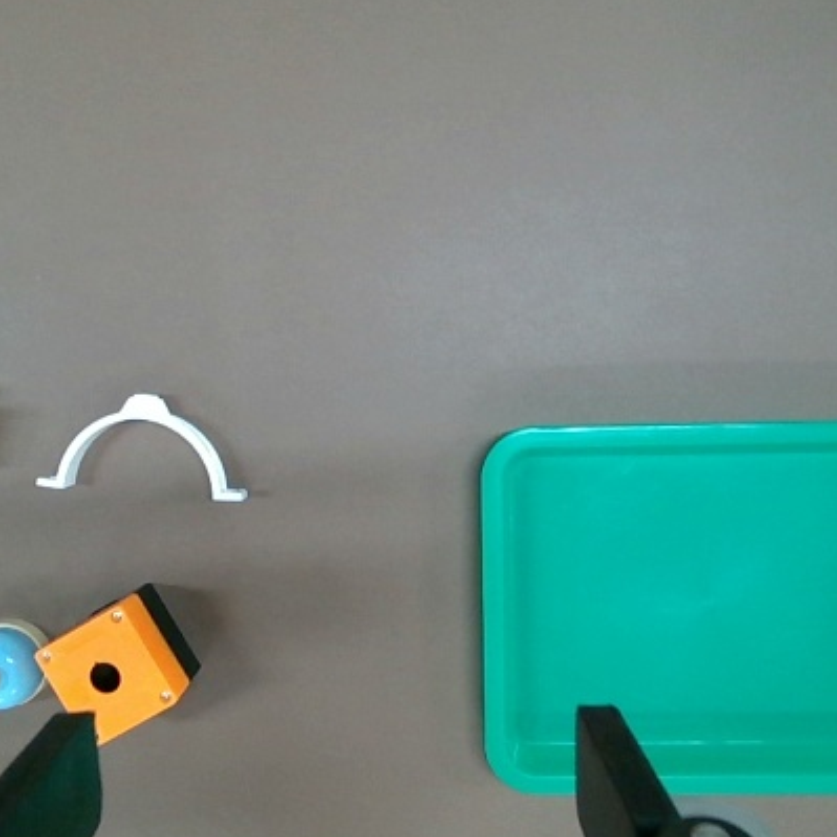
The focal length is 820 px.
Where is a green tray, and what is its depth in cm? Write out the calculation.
Location: (752, 586)
Endpoints: (724, 424), (724, 791)
Size in the image = 791 - 424 = 367 px
Real size ≈ 26.3 cm
Distance = focal length * real size / size in the image = 820 * 26.3 / 367 = 58.8 cm
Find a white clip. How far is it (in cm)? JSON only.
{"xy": [141, 408], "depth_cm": 58.3}
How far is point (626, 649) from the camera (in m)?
0.592
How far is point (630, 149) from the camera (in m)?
0.566
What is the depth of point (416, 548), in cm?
59.5
